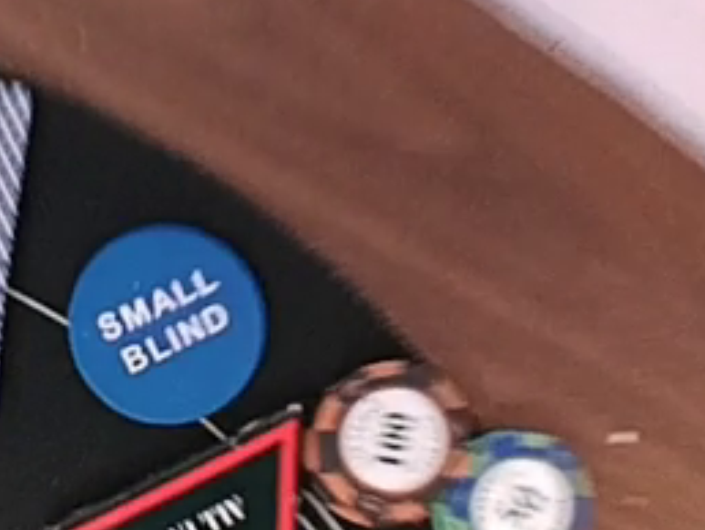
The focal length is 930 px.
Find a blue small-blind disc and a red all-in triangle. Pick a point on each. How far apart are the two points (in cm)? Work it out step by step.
Blue small-blind disc: pixel (170, 323), depth ≈ 22.4 cm
Red all-in triangle: pixel (217, 528), depth ≈ 20.8 cm
Gap in the image plane ≈ 4.9 cm
Depth gap = 22.4 − 20.8 = 1.6 cm
Straight-line distance = √(gap in the image plane² + depth gap²) = √(4.9² + 1.6²) = 5.2 cm
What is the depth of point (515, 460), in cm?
22.7
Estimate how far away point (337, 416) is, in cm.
22.1
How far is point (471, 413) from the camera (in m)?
0.235
